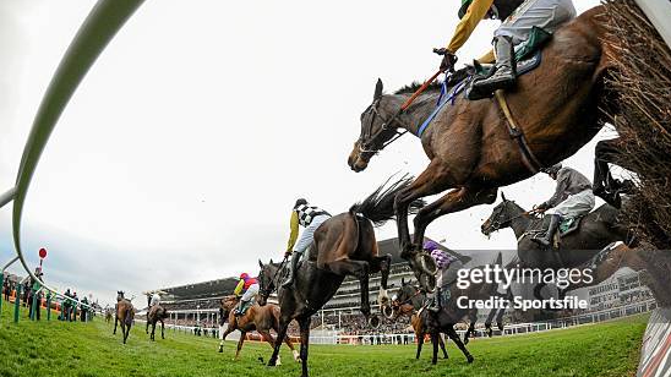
Operator: what depth is the surface at x=11, y=371 at
Options: 1947 cm | 1059 cm | 313 cm | 576 cm
Robot: 576 cm
Operator: At what distance from the camera does the jockey at x=514, y=25 appear?
Options: 381 cm | 192 cm
Robot: 381 cm
Operator: Tell me how far into the scene the jockey's boot at x=498, y=72 sits, measured from the camera.
Options: 247 cm | 378 cm
Robot: 378 cm
Operator: From the camera's point of view, which is nearer: the jumping horse at x=485, y=131 or the surface at x=414, y=114?
Options: the surface at x=414, y=114 | the jumping horse at x=485, y=131
Robot: the jumping horse at x=485, y=131
Operator: Which of the surface at x=462, y=140 and the surface at x=568, y=240 is the camera farther from?
Options: the surface at x=568, y=240 | the surface at x=462, y=140
Robot: the surface at x=568, y=240
Operator: What is the distance between the jumping horse at x=485, y=131 and the jockey at x=514, y=25, measured point to point?
Options: 150 cm | 34 cm | 317 cm | 71 cm
Robot: 71 cm
